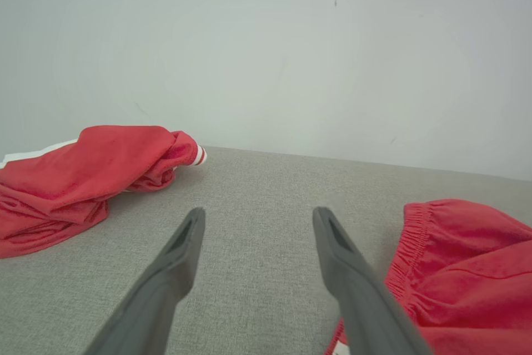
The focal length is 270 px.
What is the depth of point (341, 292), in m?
0.082
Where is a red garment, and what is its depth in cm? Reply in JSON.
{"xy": [44, 201], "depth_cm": 23.3}
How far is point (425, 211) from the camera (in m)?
0.233
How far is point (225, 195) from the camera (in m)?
0.327
